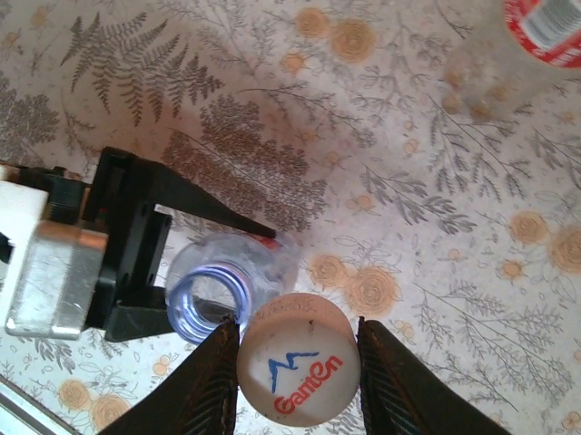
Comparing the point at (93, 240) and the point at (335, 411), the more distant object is the point at (93, 240).
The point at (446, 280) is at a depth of 30 centimetres.
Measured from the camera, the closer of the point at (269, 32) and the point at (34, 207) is the point at (34, 207).
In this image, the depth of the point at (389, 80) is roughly 31 centimetres.
